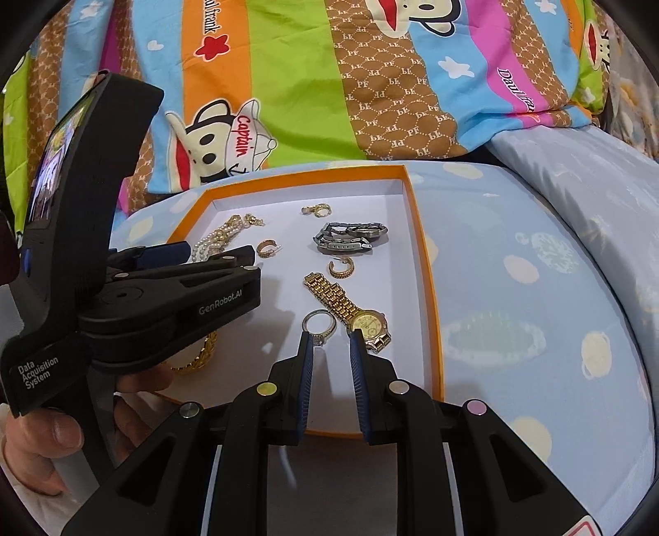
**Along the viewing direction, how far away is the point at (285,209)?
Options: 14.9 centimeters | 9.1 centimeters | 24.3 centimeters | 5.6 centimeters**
24.3 centimeters

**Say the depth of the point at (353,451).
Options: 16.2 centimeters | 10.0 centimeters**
10.0 centimeters

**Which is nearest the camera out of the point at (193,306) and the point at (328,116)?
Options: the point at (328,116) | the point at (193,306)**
the point at (193,306)

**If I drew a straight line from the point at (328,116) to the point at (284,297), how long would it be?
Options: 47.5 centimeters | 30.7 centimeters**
30.7 centimeters

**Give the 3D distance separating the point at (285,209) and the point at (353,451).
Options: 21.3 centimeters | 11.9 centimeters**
21.3 centimeters

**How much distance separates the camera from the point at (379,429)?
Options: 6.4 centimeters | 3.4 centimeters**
6.4 centimeters

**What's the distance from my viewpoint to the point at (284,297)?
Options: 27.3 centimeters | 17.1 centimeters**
17.1 centimeters

